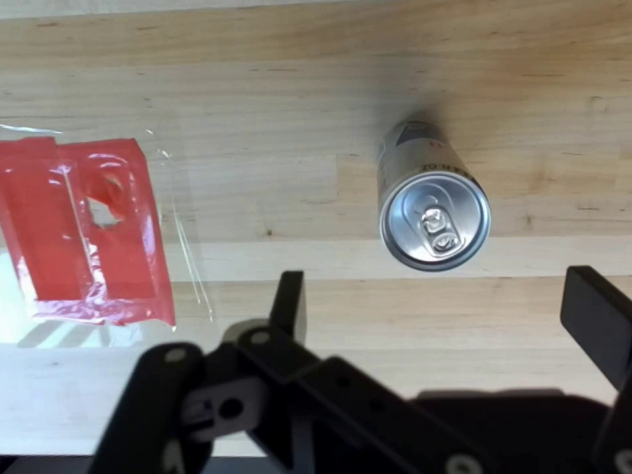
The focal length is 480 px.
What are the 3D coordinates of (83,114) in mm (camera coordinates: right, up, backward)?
(-168, 89, -359)

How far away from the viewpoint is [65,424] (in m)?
0.479

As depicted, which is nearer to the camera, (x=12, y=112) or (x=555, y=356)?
(x=12, y=112)

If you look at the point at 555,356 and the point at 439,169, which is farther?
the point at 555,356

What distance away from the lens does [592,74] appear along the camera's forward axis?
0.310 m

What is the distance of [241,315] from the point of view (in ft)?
1.347

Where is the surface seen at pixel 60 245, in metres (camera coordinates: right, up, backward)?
(-0.206, -0.007, -0.402)

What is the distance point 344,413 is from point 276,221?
0.298m

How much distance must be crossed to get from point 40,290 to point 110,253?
7.6 cm

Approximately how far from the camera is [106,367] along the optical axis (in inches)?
17.58

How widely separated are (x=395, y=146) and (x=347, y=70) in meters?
0.078

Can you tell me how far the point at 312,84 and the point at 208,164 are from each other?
9.8 centimetres

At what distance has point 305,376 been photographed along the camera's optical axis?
93 mm

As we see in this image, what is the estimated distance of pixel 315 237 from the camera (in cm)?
37.7

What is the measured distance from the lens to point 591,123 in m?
0.322

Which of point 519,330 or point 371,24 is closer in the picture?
point 371,24

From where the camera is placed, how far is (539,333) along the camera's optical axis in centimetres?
38.8
